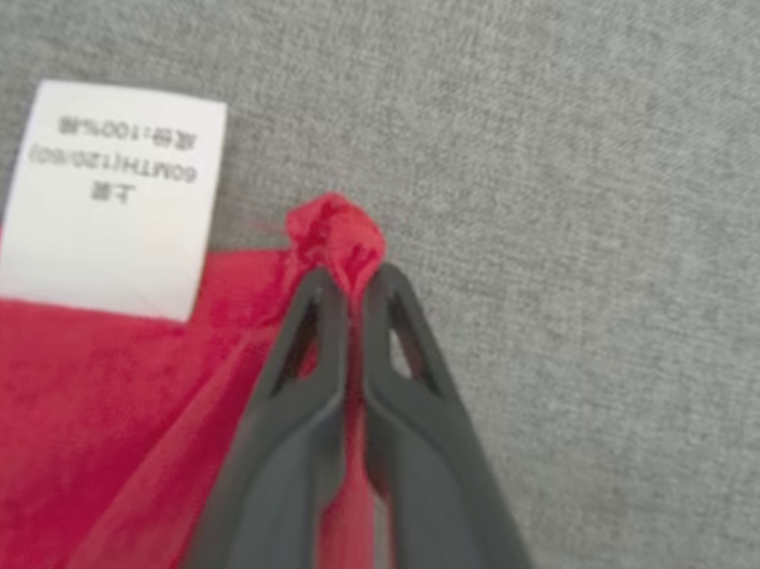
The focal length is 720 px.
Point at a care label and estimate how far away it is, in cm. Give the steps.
Position in the image: (106, 227)
Endpoints: (92, 309), (127, 88)
Span in pixels = sqrt((127 - 92)**2 + (309 - 88)**2) = 224 px
Real span ~ 3.1 cm
Distance = focal length * real span / span in pixels = 720 * 3.1 / 224 = 10.0 cm
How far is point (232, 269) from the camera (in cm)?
10.5
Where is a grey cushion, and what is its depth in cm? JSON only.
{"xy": [737, 0], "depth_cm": 13.6}
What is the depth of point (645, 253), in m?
0.124
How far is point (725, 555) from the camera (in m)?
0.120
